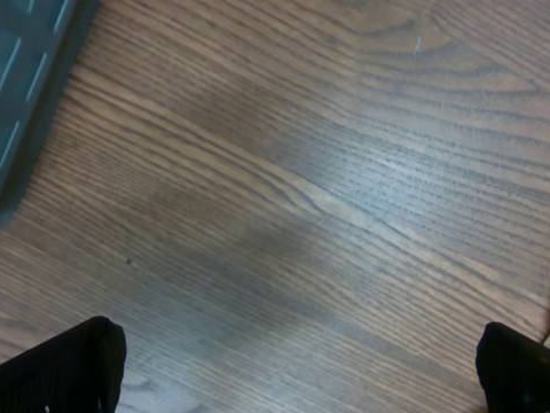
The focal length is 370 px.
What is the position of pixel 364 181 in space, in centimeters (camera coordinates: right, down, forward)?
(5.8, -1.6, 23.7)

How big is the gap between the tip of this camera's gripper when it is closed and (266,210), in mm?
148

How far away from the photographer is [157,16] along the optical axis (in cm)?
23.4

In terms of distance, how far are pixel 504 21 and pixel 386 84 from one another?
0.287 feet

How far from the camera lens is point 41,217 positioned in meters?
0.242

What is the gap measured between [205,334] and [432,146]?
191 millimetres

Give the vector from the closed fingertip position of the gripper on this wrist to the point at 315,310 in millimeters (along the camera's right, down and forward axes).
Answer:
(22, 34, 148)

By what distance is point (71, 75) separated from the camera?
0.236 m

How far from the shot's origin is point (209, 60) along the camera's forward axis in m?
0.235

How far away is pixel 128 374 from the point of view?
248 millimetres

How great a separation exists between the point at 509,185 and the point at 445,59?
0.093 meters

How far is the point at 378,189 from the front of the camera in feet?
0.778

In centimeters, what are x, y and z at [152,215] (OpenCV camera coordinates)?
(-7.7, 0.5, 24.1)

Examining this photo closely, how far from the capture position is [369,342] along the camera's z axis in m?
0.243

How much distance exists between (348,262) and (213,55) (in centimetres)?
15.6

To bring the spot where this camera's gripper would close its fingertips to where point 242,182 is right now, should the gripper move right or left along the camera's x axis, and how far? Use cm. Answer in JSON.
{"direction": "left", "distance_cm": 2.5}

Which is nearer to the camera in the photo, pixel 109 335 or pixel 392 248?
pixel 109 335

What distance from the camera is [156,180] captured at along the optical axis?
240mm

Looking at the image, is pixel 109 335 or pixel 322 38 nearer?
pixel 109 335

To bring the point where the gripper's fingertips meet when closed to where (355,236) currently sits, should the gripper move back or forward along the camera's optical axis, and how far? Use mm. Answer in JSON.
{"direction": "forward", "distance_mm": 144}

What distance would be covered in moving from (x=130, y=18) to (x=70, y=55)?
42 millimetres

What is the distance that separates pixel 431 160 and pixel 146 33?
197mm

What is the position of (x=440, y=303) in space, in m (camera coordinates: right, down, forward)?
(0.111, 0.065, 0.241)

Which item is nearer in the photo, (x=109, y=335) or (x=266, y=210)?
(x=109, y=335)

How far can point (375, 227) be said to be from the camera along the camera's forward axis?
0.783 feet
